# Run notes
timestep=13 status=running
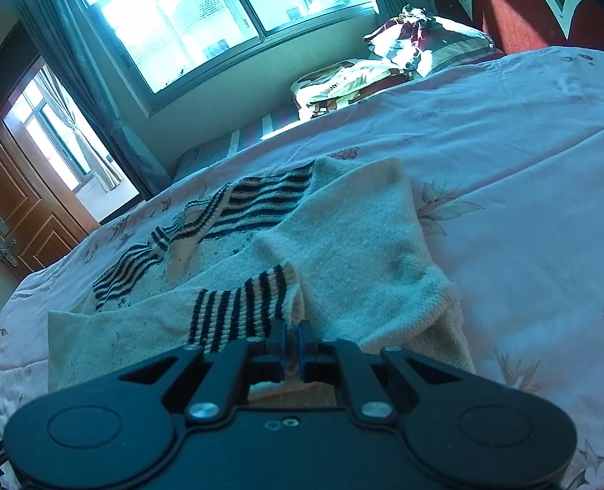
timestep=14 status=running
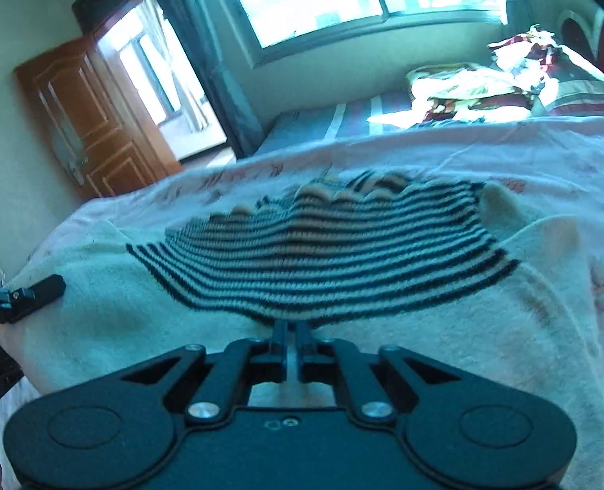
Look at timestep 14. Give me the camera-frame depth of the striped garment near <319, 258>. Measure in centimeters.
22.2 cm.

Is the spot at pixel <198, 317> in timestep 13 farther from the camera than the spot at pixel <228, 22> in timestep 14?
No.

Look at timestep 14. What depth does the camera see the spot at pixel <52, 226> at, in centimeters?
150.7 cm.

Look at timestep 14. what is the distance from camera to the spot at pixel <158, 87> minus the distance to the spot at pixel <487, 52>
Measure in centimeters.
218.3 cm.

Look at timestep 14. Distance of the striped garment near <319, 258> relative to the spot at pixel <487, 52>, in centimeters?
191.2 cm.

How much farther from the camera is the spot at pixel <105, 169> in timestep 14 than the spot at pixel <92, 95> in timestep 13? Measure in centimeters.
50.4 cm.

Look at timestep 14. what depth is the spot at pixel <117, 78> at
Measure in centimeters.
183.2 cm.

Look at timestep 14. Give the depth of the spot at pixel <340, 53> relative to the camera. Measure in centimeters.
148.7 cm.

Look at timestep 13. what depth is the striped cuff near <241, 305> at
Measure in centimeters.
20.1 cm.

